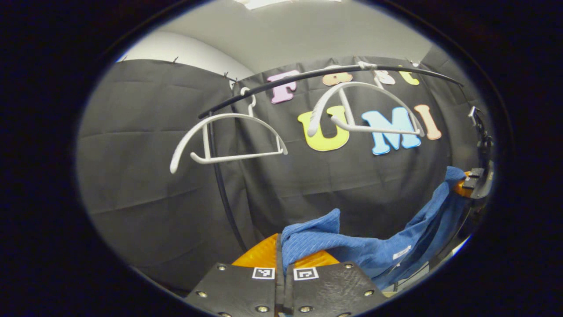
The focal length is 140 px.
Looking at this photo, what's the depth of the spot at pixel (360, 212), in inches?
Roughly 26.0 in from the viewpoint.
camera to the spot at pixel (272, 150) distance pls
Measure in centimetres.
Roughly 97.4 cm from the viewpoint.
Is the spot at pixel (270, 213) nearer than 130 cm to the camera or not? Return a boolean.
True
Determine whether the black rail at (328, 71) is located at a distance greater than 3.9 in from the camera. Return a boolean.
True
